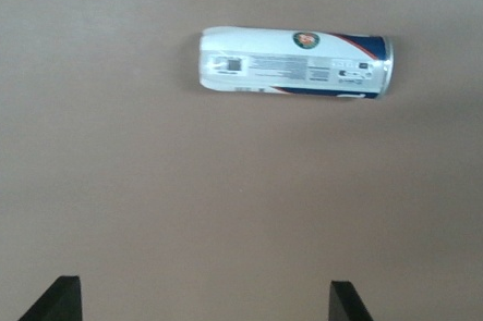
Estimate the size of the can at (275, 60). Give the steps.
Real size ≈ 21.3 cm
Endpoints: (200, 57), (393, 67)
Size in pixels = √((393 - 200)² + (67 - 57)²) = 193 px
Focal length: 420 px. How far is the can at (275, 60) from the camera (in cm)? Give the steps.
Distance from the camera = focal length × real size / size in pixels = 420 × 21.3 / 193 = 46.4 cm
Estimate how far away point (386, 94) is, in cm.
54.6
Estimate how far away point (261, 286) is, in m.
0.63
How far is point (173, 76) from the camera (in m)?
0.55
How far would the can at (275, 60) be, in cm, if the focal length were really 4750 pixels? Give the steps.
Distance from the camera = focal length × real size / size in pixels = 4750 × 21.3 / 193 = 524.2 cm
